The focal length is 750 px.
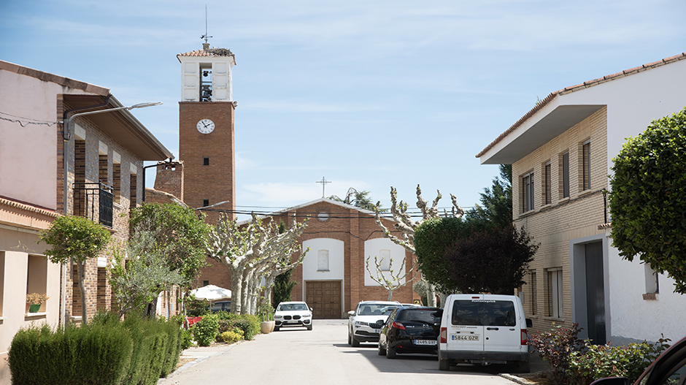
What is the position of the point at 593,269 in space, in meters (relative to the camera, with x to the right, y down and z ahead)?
(6.42, 1.98, 19.11)

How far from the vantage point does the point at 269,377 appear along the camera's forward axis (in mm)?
15430

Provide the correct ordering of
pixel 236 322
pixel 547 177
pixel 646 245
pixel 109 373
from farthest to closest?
pixel 236 322 → pixel 547 177 → pixel 109 373 → pixel 646 245

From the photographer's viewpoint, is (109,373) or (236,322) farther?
(236,322)

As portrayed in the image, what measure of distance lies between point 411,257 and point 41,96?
4757 cm

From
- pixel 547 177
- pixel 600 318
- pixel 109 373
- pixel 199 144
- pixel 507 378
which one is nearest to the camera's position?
pixel 109 373

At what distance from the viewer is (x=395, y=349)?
20016 mm

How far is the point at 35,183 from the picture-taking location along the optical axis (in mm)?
17172

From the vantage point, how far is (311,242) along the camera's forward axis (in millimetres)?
62656

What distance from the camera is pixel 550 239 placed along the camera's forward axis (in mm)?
22125

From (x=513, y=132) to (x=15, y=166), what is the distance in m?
13.6

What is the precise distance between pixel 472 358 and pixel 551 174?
8.15 metres

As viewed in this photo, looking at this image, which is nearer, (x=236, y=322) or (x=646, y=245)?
(x=646, y=245)

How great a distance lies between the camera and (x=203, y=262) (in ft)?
77.9

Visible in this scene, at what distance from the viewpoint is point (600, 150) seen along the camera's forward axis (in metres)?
18.0

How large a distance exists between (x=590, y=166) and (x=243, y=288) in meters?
23.3

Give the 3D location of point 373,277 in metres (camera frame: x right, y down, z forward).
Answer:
(2.48, 6.93, 61.03)

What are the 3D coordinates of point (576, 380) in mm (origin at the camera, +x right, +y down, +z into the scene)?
(3946, 3174, 12625)

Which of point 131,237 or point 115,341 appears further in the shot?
point 131,237

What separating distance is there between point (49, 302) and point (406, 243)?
66.9 ft

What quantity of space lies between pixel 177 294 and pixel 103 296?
32.0 ft

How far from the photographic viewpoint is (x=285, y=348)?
1012 inches

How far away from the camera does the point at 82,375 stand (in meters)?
10.6
